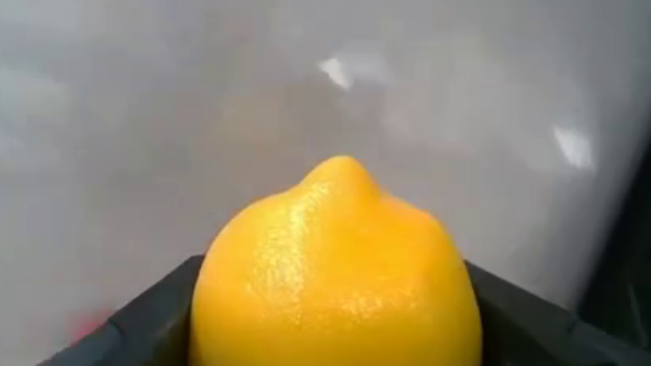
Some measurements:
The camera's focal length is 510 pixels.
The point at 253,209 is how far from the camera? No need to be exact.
9 centimeters.
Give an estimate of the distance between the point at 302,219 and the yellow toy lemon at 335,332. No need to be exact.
2 centimeters.
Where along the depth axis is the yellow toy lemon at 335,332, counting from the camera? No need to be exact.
7 centimeters.
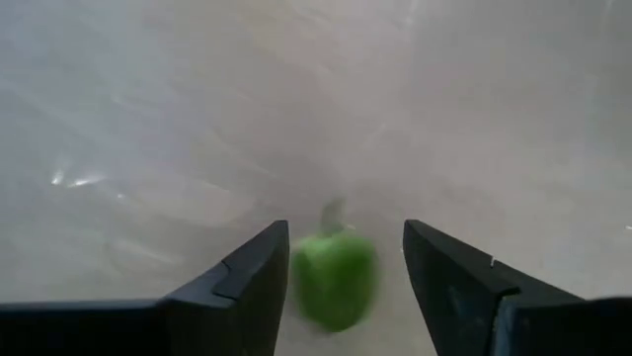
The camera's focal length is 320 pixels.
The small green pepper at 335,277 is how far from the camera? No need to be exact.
13 centimeters.
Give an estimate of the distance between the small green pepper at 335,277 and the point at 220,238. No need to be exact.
5 centimeters.
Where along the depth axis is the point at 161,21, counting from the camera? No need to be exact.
14 centimeters.
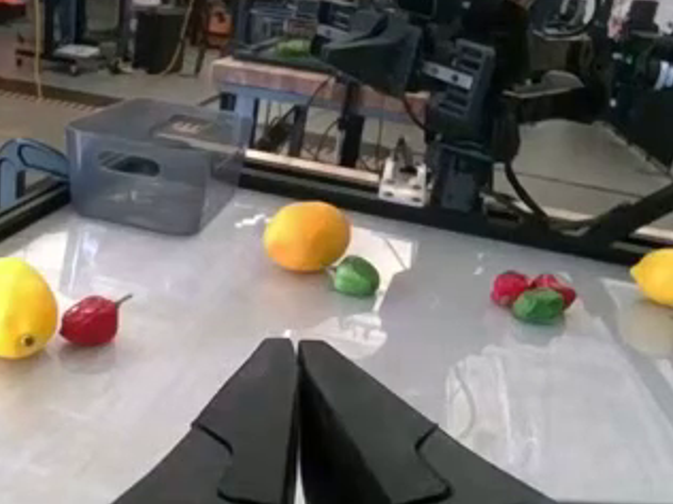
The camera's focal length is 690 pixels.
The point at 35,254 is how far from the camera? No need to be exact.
52 centimeters.
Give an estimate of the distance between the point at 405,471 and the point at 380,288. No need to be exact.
51 centimeters.
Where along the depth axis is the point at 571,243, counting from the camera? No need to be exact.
73 centimeters.
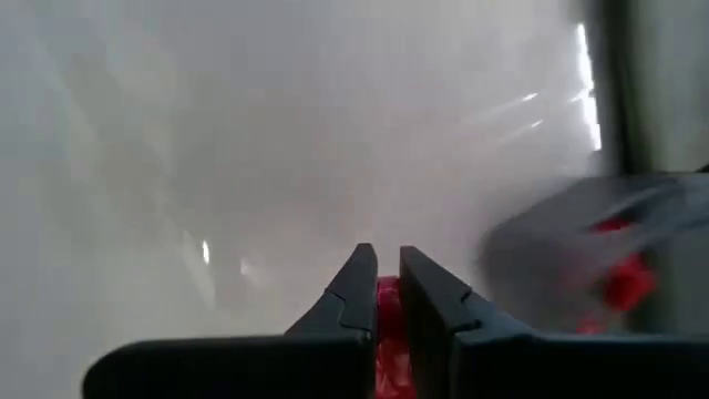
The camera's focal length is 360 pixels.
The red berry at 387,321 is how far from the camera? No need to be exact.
9 centimeters.
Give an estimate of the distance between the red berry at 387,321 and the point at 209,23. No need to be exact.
14 centimeters.
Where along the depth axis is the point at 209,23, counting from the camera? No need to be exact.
15 centimeters.
